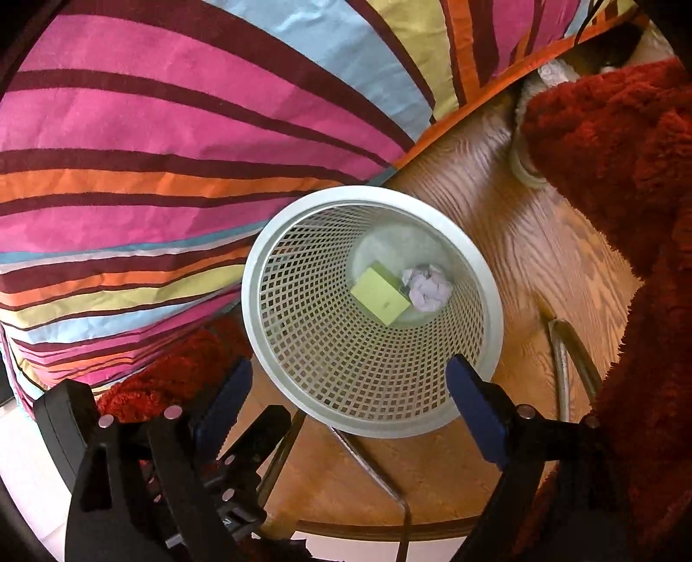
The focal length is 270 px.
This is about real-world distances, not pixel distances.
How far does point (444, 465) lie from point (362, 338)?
0.436 meters

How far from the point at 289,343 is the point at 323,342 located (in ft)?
0.174

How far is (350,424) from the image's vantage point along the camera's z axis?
26.1cm

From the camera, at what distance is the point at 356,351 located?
362mm

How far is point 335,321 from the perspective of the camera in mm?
381

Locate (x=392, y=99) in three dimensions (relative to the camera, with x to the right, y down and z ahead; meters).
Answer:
(0.029, -0.116, 0.139)

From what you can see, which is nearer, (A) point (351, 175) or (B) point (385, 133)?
(B) point (385, 133)

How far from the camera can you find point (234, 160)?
0.122m

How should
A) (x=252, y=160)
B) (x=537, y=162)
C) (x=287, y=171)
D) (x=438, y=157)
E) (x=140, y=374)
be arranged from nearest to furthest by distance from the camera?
(x=252, y=160) → (x=287, y=171) → (x=537, y=162) → (x=140, y=374) → (x=438, y=157)

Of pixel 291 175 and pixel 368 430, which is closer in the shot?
pixel 291 175

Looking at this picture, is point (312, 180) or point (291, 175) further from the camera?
point (312, 180)

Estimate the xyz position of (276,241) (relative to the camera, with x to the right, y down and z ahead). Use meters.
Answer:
(-0.064, -0.037, 0.238)

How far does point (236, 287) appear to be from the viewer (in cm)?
32.9

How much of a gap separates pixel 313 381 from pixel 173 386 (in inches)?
7.82

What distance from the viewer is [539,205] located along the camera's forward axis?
1.022 feet

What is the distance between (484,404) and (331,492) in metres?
0.911

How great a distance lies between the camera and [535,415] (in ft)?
0.206

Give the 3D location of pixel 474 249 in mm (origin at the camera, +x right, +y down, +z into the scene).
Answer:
(87, -22, 165)

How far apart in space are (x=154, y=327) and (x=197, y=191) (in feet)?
0.693

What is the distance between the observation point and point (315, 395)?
286 mm

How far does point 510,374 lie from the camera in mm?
392

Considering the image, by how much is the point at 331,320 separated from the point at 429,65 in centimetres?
33.0

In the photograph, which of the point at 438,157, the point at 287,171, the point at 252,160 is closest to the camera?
the point at 252,160
